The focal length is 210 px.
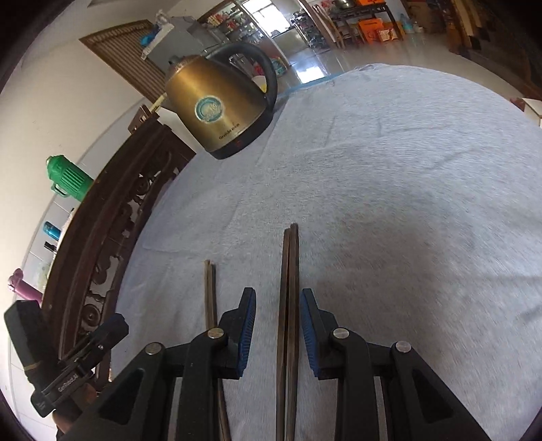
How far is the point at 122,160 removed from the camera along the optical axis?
0.48 meters

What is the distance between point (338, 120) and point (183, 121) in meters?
0.27

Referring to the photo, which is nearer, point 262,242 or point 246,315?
point 246,315

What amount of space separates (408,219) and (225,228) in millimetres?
199

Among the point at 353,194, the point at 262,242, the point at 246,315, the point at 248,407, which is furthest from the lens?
the point at 262,242

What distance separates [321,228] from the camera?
17.2cm

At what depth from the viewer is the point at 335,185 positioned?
185mm

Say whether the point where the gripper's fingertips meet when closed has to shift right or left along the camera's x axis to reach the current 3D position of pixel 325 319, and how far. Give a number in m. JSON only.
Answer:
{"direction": "right", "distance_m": 0.022}

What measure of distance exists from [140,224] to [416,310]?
0.65 meters

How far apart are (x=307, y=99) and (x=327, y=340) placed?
38.4 cm

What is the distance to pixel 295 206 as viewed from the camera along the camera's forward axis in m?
0.20

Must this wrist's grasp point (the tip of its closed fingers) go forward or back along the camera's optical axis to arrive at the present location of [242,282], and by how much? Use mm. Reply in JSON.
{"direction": "forward", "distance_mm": 63}

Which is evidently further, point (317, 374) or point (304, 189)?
point (304, 189)

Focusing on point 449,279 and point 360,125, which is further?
point 360,125

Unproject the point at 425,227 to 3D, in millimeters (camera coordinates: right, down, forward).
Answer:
(107, -8, 120)

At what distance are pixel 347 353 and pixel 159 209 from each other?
0.53 meters

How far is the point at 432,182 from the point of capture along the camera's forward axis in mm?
129

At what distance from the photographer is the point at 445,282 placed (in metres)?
0.10

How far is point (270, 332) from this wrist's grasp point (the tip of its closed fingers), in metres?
0.04

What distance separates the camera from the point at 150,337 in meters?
0.24

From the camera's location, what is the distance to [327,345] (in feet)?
0.24

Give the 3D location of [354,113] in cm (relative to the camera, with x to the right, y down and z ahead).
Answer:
(10.6, -16.7, 22.5)

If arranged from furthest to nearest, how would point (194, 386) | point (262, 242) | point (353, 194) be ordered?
point (262, 242) → point (353, 194) → point (194, 386)

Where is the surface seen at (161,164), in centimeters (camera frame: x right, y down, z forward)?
(-39.7, -26.5, 62.3)

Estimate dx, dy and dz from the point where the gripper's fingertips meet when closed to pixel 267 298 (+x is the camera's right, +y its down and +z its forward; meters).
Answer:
(-0.007, 0.012, 0.039)

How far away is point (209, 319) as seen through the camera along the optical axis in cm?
18.9

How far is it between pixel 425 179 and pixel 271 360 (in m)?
0.19
